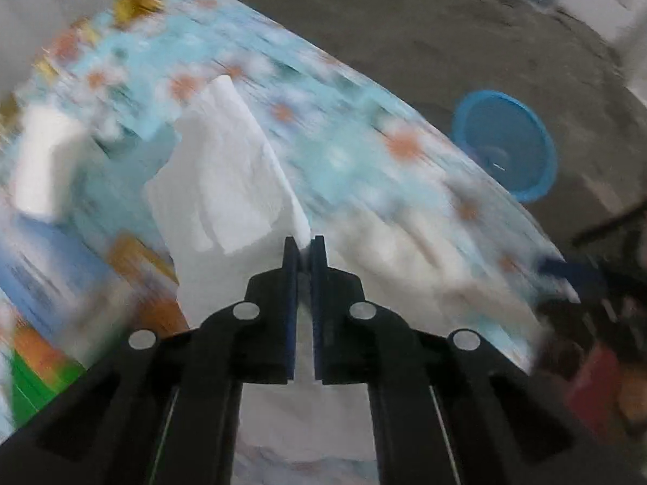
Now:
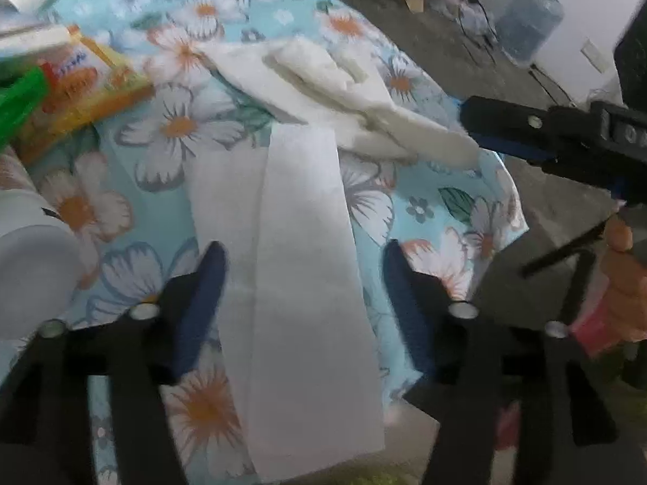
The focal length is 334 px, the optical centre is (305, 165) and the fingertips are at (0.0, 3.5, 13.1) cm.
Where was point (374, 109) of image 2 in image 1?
[454, 291]
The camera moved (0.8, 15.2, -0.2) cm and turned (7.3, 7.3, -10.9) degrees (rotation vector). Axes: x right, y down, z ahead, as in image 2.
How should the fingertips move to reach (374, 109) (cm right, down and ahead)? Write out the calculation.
Same point in image 1: (454, 291)
Lens distortion: significant, but it mostly cancels in the depth
Corrected for the turn = (454, 291) rotated by (-7.3, -7.3, 10.9) degrees = (383, 358)
Shift in y = 358 - 109 = 249 px
Pixels from centre = 358 - 165 = 193 px
Depth = (focal length × move down - pixels from centre × move ahead) / shift = (334 × 15.2 - 193 × (-0.2)) / 249 = (5076.8 - (-38.6)) / 249 = 5115.4 / 249 = 20.5 cm
Right of the camera ≈ 4.4 cm
Down from the camera ≈ -3.6 cm
Offset = (right, down, depth) - fingertips = (4.4, -3.6, 20.5) - (0.0, 3.5, 13.1) = (4.4, -7.1, 7.4) cm
Would closing now pinch that exact spot? no
